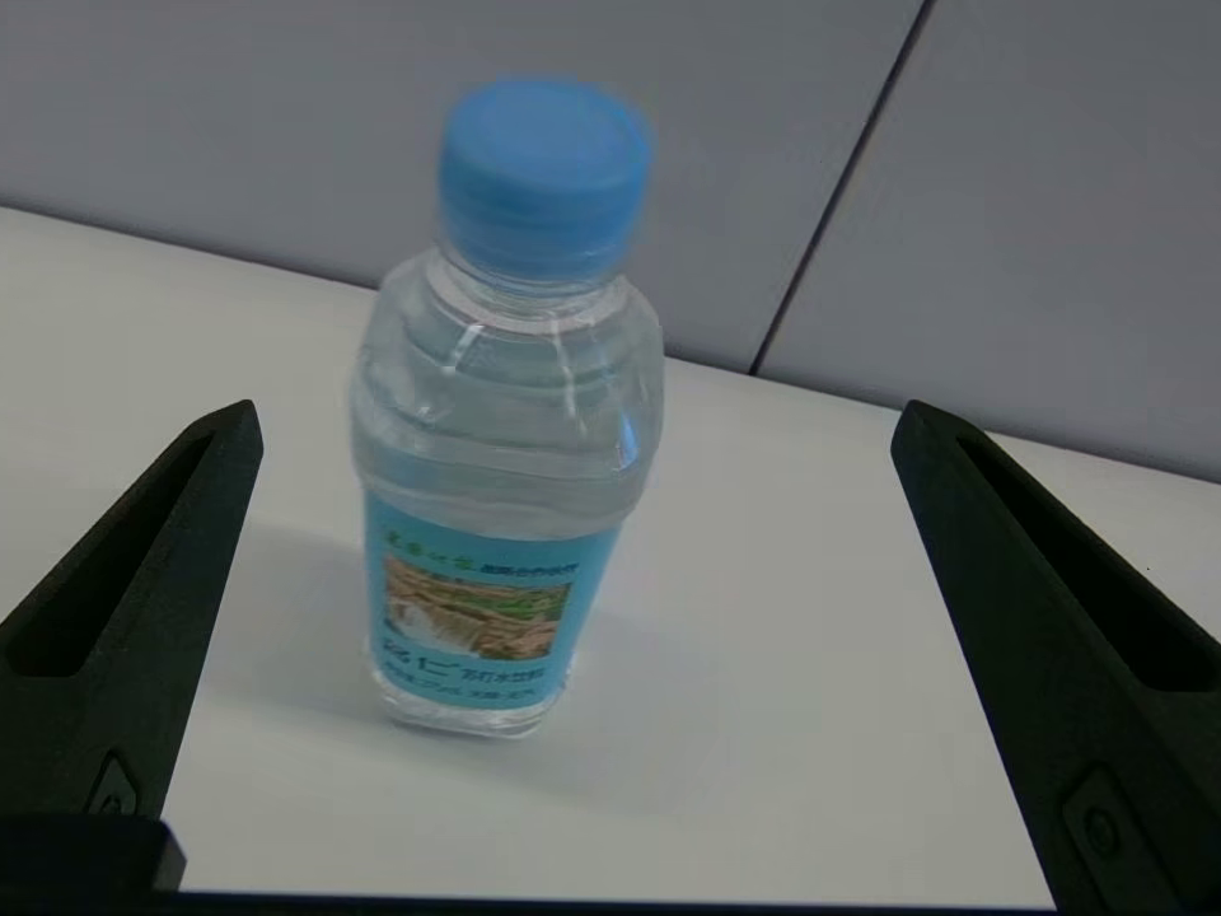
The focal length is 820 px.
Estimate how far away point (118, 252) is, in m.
0.369
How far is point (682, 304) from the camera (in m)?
0.339
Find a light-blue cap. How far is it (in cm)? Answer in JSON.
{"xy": [543, 157], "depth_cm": 12.1}
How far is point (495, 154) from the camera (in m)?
0.120
